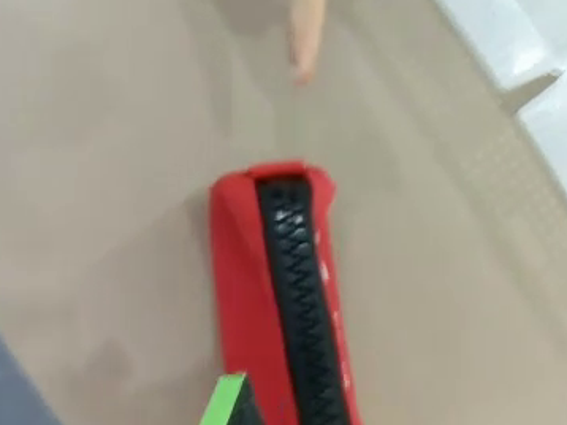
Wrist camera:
Can you tell how far point x=293, y=248 is from the camera? Point x=293, y=248 is at a depth of 284 millimeters.
Can you tell how far point x=132, y=49 is from the camera? Point x=132, y=49 is at a depth of 381 millimeters.
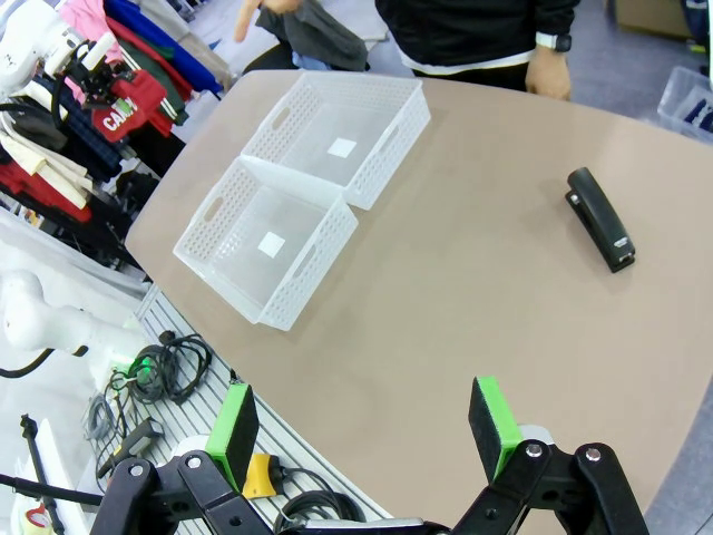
Can you tell how far the stapler @ x=601, y=220 is from the camera? The stapler @ x=601, y=220 is at a depth of 379 millimeters.
Can you tell how far point x=189, y=91 is from the camera? Point x=189, y=91 is at a depth of 1803 millimeters.
